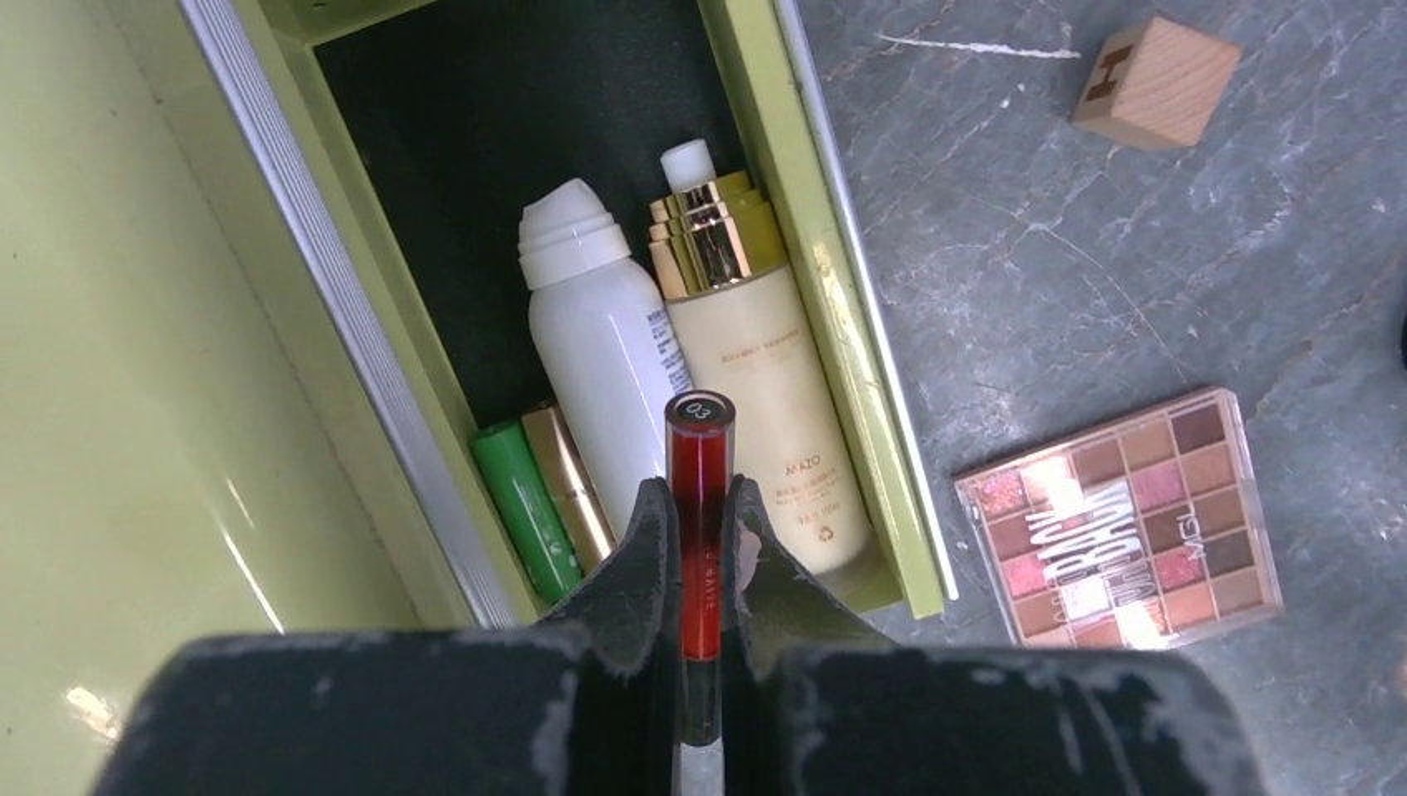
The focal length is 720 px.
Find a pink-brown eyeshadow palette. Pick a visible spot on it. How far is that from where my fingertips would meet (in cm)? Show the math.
Where the fingertips would meet: at (705, 490), depth ≈ 14.9 cm
Pink-brown eyeshadow palette: at (1115, 514), depth ≈ 27.9 cm
Ahead = object depth - fingertip depth = 27.9 - 14.9 = 13.0 cm
Right of the fingertips ≈ 15.9 cm
Down from the fingertips ≈ 2.6 cm
Total distance = √(ahead² + right² + down²) = √(13.0² + 15.9² + 2.6²) = 20.7 cm
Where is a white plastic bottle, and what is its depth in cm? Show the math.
Location: (598, 319)
Opposite edges: (550, 377), (671, 328)
Apparent size = √((671 - 550)² + (377 - 328)²) = 131 px
Physical size ≈ 4.2 cm
Depth = focal length × physical size / apparent size = 720 × 4.2 / 131 = 23.1 cm
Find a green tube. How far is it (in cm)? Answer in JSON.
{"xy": [520, 496], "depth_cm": 25.7}
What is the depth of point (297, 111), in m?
0.171
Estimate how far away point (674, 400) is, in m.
0.134
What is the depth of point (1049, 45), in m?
0.242
